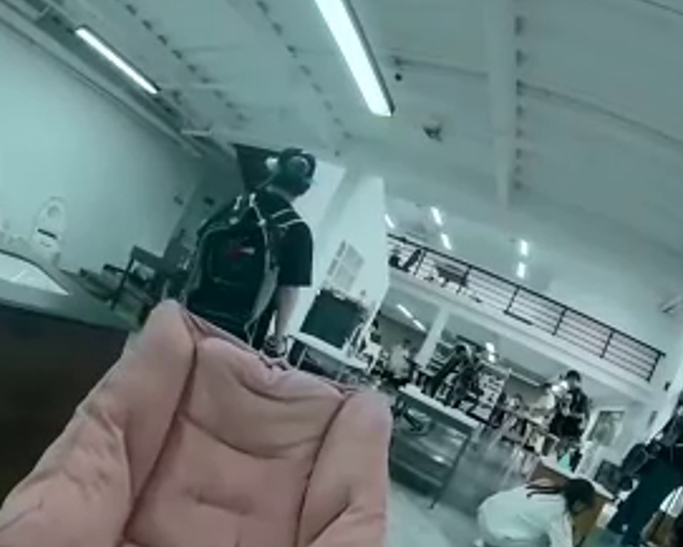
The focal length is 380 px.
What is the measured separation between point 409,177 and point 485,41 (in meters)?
1.723

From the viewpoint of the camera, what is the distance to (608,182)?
2.565 m

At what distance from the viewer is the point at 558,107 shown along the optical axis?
7.502 ft

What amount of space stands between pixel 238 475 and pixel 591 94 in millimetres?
2637

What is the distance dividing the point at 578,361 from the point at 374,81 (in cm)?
372.0

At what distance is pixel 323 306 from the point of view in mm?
3917

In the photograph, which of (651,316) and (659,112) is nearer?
(659,112)

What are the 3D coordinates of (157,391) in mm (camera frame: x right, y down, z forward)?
(-386, 225, 738)

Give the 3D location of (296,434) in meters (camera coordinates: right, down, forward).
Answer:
(-0.116, 0.372, 0.841)

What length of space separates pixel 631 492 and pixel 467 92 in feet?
13.658

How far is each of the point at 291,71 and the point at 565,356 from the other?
4.203 metres

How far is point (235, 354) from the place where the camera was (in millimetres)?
891

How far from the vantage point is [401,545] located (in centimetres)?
173.0

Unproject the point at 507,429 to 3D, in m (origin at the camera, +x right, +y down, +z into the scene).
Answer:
(1.823, 1.661, 3.643)

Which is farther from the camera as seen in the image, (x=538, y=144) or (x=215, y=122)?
(x=215, y=122)

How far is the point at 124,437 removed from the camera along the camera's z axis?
63.7 cm

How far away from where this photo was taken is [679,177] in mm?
2024

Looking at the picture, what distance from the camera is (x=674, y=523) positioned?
8.140ft

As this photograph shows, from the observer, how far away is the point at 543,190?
3.182m

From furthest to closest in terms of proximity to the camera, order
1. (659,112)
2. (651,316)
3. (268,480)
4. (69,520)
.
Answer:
(651,316)
(659,112)
(268,480)
(69,520)

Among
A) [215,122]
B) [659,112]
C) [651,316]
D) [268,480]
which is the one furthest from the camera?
[215,122]

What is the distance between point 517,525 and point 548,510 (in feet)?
0.714

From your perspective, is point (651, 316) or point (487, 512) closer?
point (487, 512)
